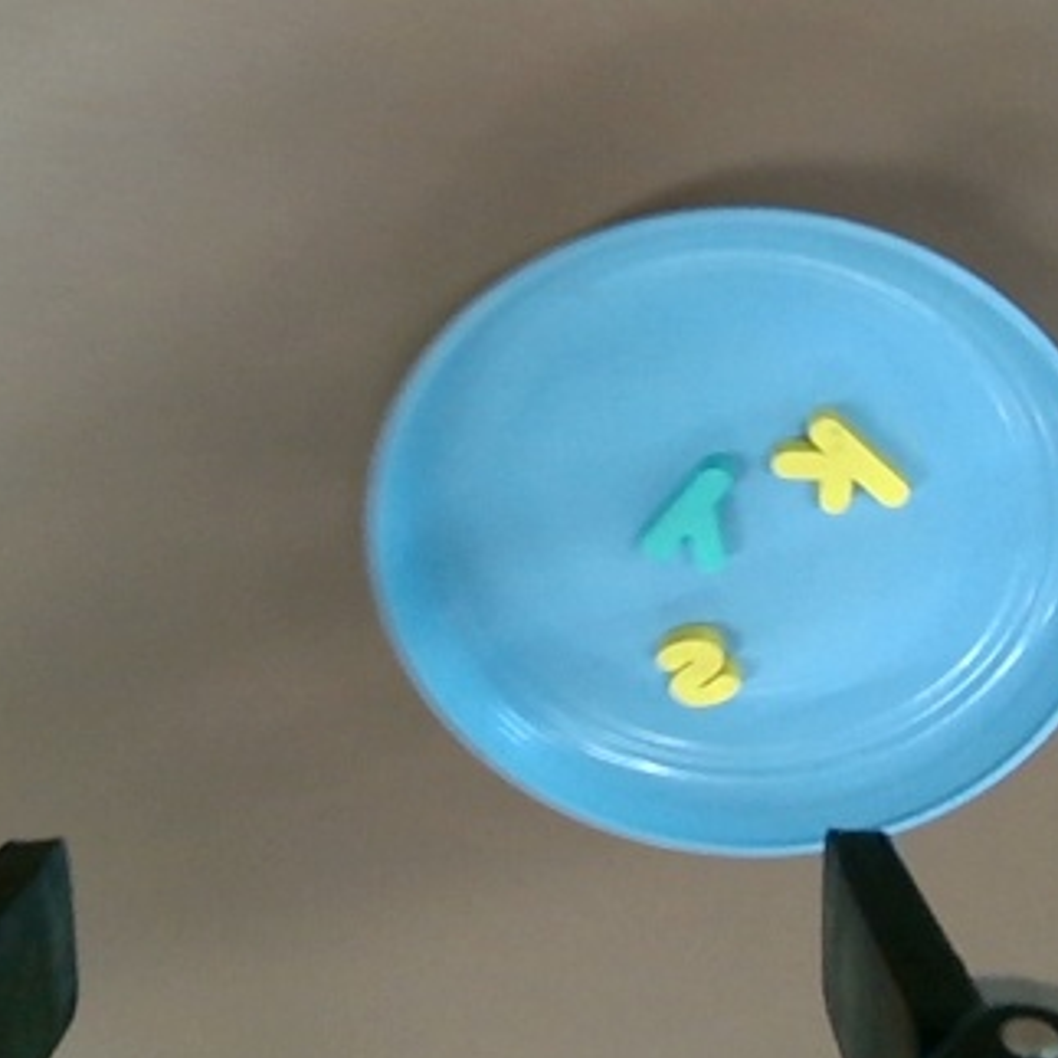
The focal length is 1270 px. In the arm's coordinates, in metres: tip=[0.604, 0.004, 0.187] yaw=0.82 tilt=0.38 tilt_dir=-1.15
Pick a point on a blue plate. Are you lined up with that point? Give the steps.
Blue plate: pixel (899, 650)
Where the gripper would land: (600, 319)
Error right in the image: about 0.086 m
Error up in the image: about -0.099 m
Image right, in the arm's axes = (cos(yaw), sin(yaw)) = (cos(0.82), sin(0.82)) = (0.682, 0.731)
Image up, in the arm's axes = (-sin(yaw), cos(yaw)) = (-0.731, 0.682)
Move = error right * image right + error up * image up = 0.086 * (0.682, 0.731) + (-0.099) * (-0.731, 0.682) = (0.131, -0.005) m
Goal = tip + move = (0.604, 0.004) + (0.131, -0.005) = (0.735, -0.001) m
Distance to move = sqrt(0.131^2 + (-0.005)^2) = 0.131 m
Lined up (within 0.02 m)? 0.131 >= 0.02, so no
